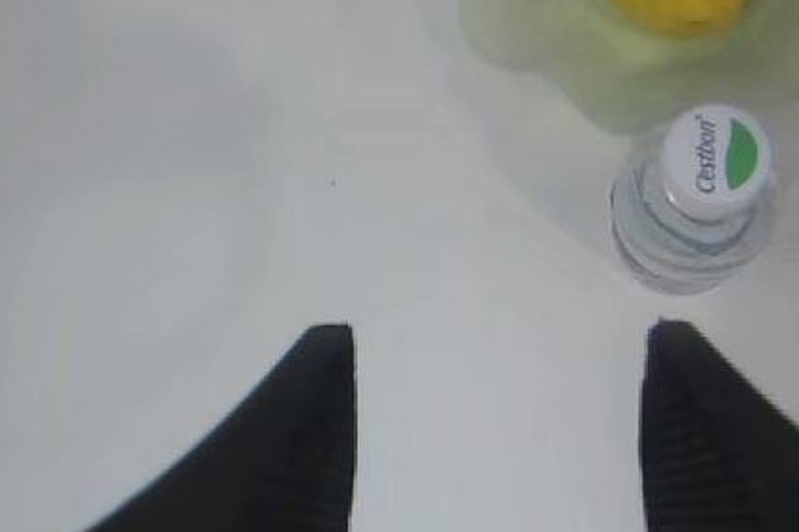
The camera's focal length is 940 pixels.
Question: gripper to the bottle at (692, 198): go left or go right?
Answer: Pretty sure it's right.

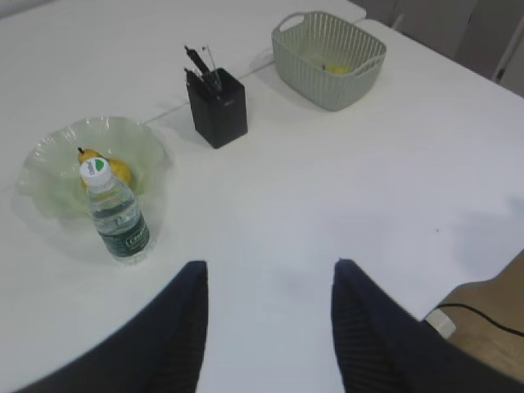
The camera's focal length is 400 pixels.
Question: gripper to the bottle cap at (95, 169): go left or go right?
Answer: Pretty sure it's left.

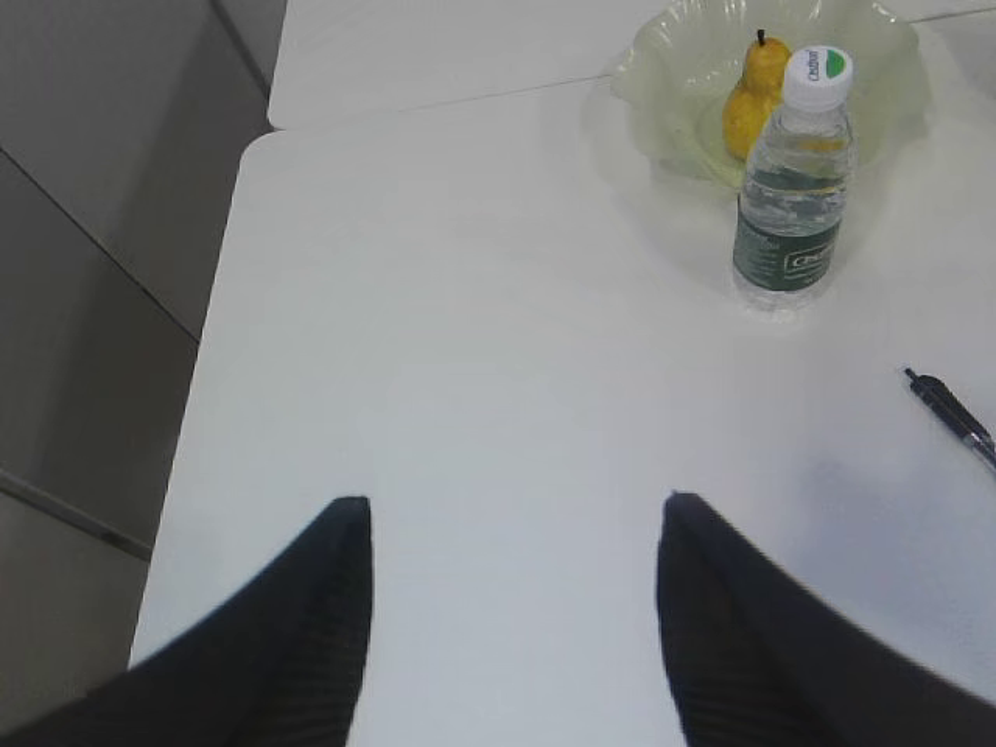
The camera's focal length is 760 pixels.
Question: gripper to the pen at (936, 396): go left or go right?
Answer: Pretty sure it's right.

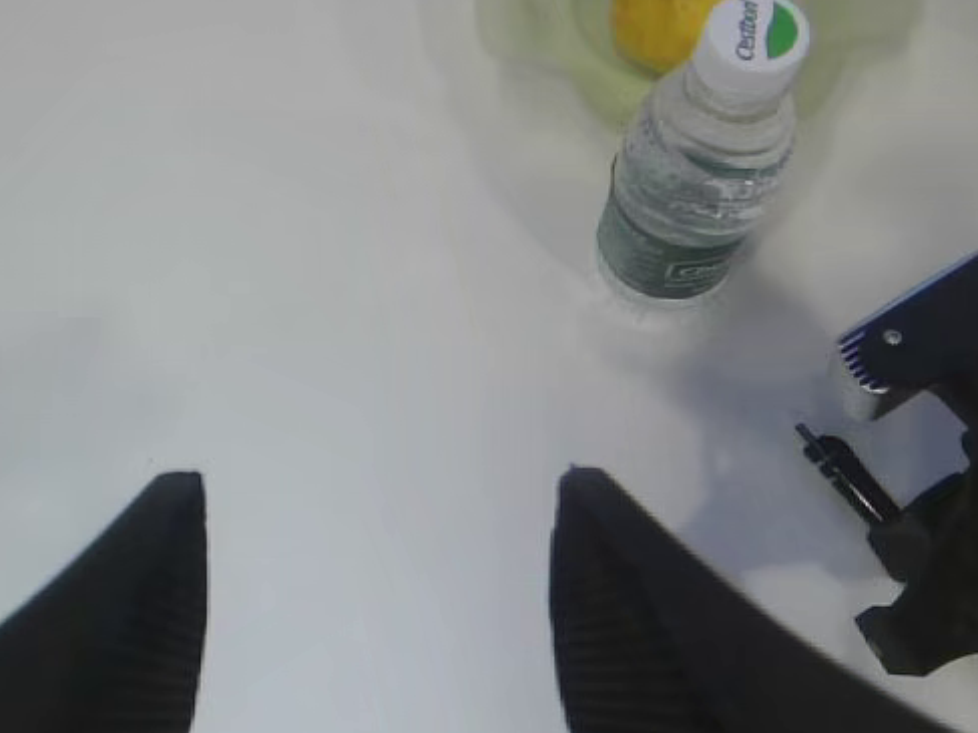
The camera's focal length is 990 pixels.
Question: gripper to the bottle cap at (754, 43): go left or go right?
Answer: Pretty sure it's right.

